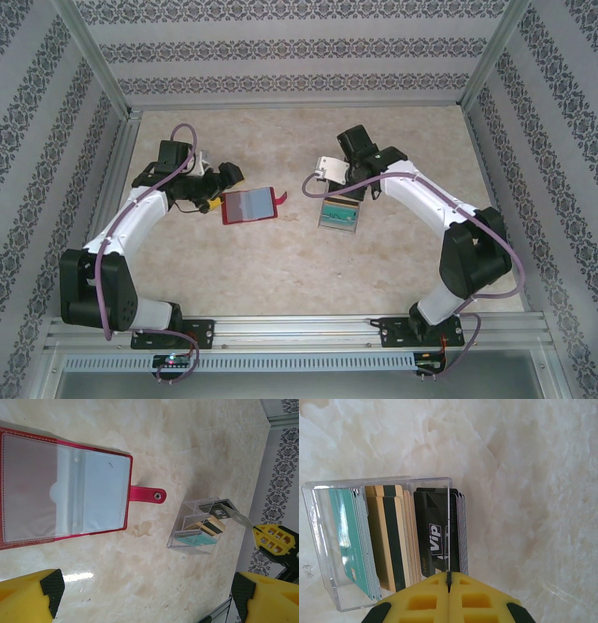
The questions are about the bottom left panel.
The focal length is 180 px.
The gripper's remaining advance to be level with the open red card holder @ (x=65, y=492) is 0.11 metres.
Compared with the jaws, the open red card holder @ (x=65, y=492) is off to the left.
